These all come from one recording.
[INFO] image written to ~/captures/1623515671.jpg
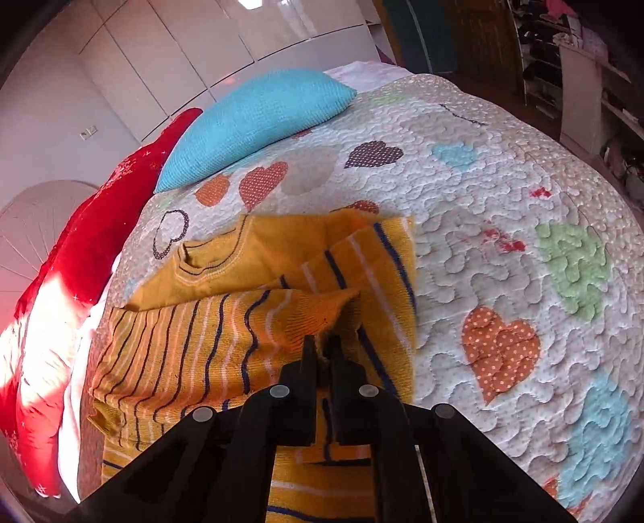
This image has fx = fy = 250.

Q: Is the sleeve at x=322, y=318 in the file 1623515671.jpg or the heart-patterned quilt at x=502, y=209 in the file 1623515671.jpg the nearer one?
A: The sleeve
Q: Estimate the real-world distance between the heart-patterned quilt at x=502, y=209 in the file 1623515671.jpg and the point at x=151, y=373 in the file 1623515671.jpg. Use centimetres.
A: Around 36.9cm
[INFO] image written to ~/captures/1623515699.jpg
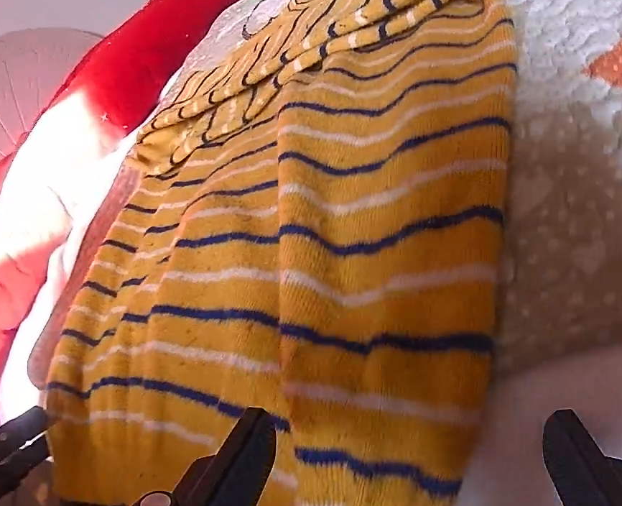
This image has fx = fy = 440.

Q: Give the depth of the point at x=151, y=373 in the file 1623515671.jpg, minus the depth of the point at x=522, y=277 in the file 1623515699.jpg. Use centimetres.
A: 7.4cm
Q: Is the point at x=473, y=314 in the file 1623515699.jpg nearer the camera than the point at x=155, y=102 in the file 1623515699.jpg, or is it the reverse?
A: The point at x=473, y=314 in the file 1623515699.jpg
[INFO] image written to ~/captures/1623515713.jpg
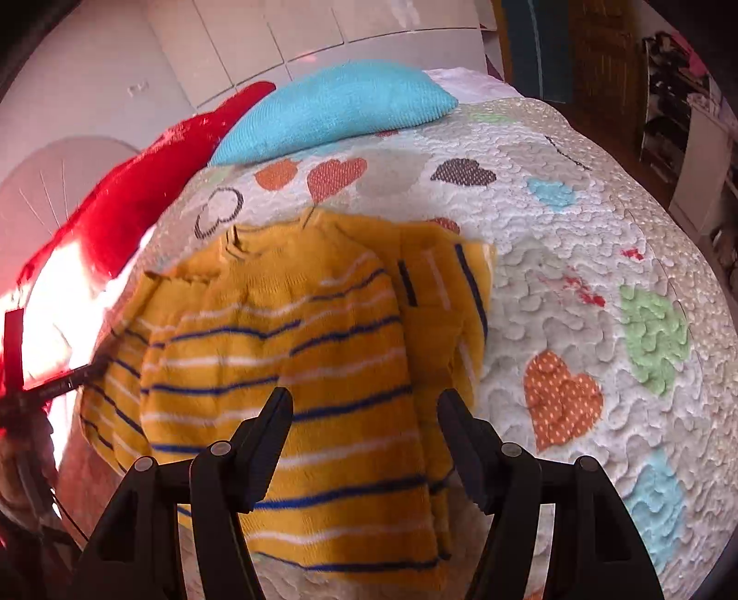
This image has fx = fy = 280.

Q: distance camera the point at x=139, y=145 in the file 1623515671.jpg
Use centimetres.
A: Around 159.3cm
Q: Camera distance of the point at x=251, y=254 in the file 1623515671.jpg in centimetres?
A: Around 23.8cm
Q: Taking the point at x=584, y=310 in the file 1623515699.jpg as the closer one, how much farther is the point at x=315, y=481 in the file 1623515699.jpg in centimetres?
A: Around 2.4cm
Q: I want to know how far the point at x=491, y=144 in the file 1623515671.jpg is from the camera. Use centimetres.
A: Around 20.3cm
